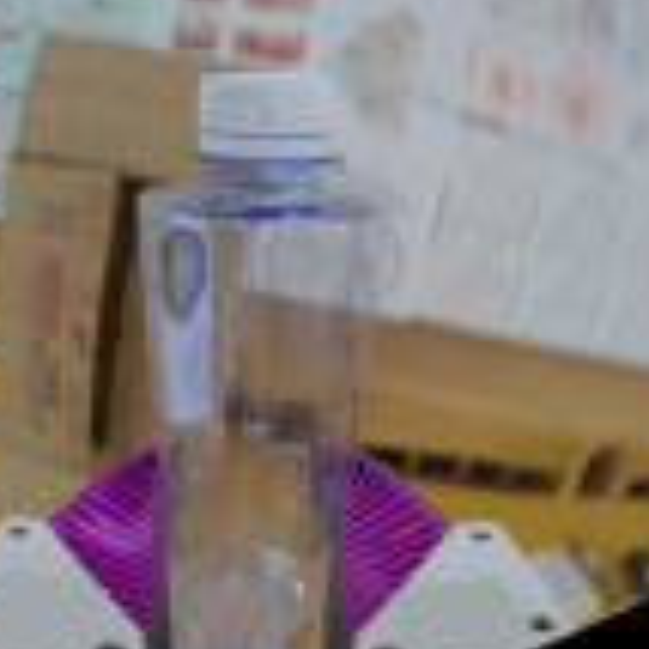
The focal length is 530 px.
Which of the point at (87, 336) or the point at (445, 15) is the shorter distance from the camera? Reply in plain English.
The point at (87, 336) sits closer.

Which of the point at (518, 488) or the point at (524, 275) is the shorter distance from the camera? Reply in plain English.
The point at (524, 275) sits closer.

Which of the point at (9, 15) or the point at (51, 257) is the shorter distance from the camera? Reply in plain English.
The point at (51, 257) sits closer.

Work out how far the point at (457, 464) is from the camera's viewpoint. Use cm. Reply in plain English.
70.1 centimeters.

